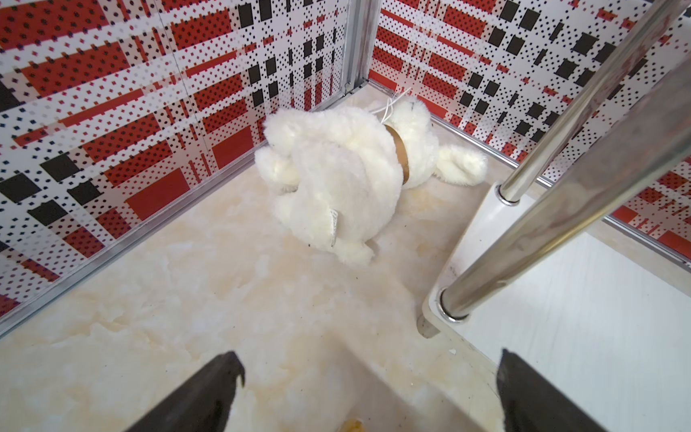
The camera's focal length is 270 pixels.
Along the viewing direction, how far away is the white plush toy near 342,176, in inches? A rough figure will do.
Answer:
Around 9 inches.
Estimate the camera's range to point 228,14. Give it in inches. A rough figure will do.
Answer:
Around 12 inches.
Looking at this photo, what's the depth of point 463,78, in inches? A rough figure will do.
Answer:
Around 18 inches.
Give me the depth of point 227,102. Give it in inches. A rough figure will do.
Answer:
Around 15 inches.
How far is point 194,323 from where the picture was taken, in inches? A rough figure will do.
Answer:
Around 10 inches.
